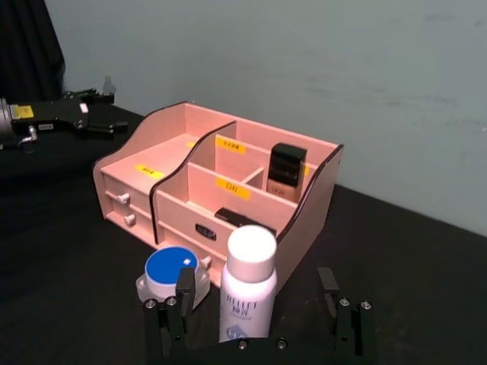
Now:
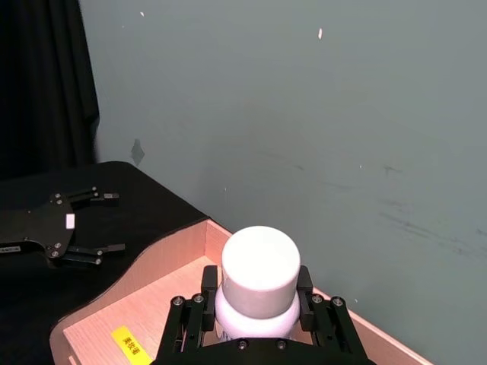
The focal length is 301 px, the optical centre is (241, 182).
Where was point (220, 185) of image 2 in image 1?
[188, 100]
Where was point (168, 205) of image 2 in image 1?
hidden
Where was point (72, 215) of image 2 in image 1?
[84, 104]
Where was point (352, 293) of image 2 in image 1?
hidden
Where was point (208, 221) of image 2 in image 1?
[186, 104]
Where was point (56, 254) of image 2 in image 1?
[81, 126]
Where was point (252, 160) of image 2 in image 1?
[211, 71]
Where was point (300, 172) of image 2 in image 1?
[249, 71]
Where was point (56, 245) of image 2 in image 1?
[79, 121]
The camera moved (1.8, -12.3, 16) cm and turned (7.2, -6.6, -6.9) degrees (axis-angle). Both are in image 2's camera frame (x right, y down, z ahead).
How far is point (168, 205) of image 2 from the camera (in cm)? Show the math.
Match in image 1: hidden, so can't triangulate
Estimated depth ≈ 65.9 cm
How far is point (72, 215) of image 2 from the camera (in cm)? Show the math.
Match in image 1: (84, 104)
Lens distortion: small
Without the rotation = (84, 104) rotated by (-7.2, 6.6, 6.9) degrees = (137, 131)
Parallax in y = 131 - 215 = -84 px
Pixels from centre = 131 - 182 = -51 px
Depth = (focal length × move down - pixels from centre × move ahead) / parallax = (301 × (-12.3) - (-51) × 16) / (-84) = (-3702.3 - (-816)) / (-84) = -2886.3 / (-84) = 34.4 cm
